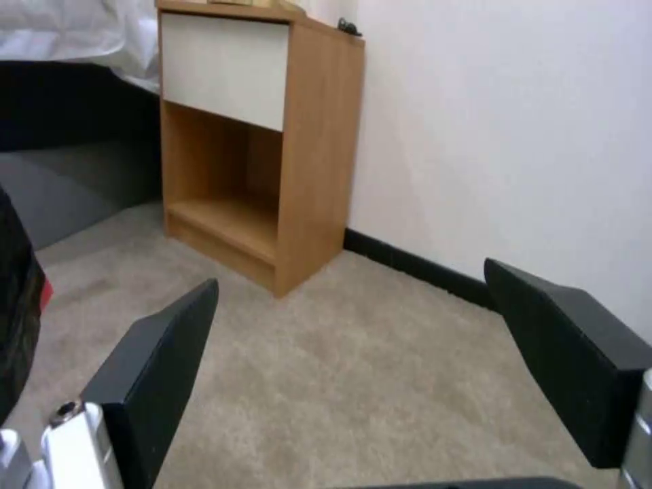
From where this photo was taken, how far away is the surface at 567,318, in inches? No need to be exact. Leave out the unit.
3
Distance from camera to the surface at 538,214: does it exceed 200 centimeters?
No
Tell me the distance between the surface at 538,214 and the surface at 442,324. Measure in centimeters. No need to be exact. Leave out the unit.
28
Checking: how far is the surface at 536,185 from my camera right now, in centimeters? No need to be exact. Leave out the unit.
73
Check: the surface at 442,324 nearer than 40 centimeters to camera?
No
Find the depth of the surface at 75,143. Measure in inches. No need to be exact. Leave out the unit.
30
